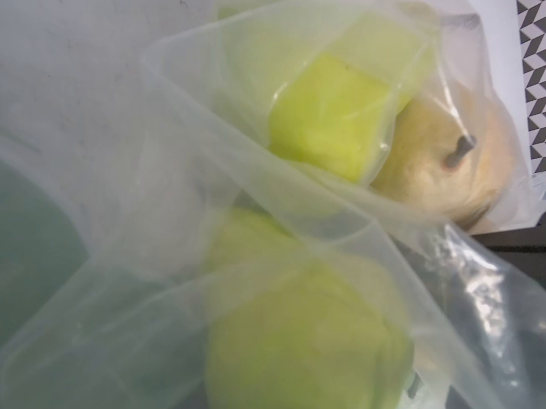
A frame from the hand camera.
Query: I'd like to know the distance between the pale pear at 436,172 and point 82,170. Give it in cm. A rough figure will do. Don't use digits.
Result: Twelve centimetres.
Query: I'd like to know the distance between point 110,121 and point 66,208. Give it in cm. A rough figure will do. Don't use digits.
Result: Three centimetres.
Query: I'd like to know the distance between point 151,32 and point 107,182. Give it in cm. A rough figure will do. Don't use digits.
Result: Five centimetres.
Query: I'd like to know the distance between point 42,207 and point 155,156. Give it in cm. A rough figure will do. Don't use digits.
Result: Three centimetres.
Query: Guess how far the pale pear at 436,172 is from the lens. Give it in cm. A rough figure will do. Don't use digits.
Result: Ten centimetres.
Query: Tell me the distance between the camera and point 42,207. Give it in cm. A rough figure will do. Don't use digits.
Result: Nine centimetres.
Query: what is distance of point 66,208 to the camera
Give it in cm. A rough figure will do. Don't use digits.
Result: Nine centimetres.
